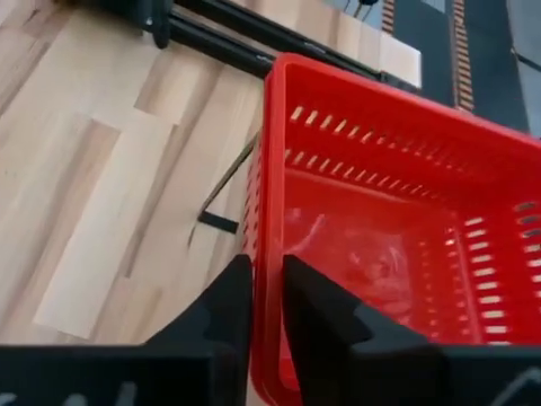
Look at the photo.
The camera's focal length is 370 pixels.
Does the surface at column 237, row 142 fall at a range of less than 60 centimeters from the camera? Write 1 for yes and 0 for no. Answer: 1
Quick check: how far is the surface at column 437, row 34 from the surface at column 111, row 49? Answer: approximately 248.6 centimeters
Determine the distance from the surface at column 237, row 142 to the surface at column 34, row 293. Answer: approximately 22.5 centimeters
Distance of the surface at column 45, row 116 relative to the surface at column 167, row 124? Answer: approximately 10.7 centimeters
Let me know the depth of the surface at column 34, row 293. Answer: approximately 24.9 centimeters
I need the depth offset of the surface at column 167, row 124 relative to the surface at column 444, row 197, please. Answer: approximately 11.4 centimeters
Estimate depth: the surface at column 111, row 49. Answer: approximately 35.5 centimeters
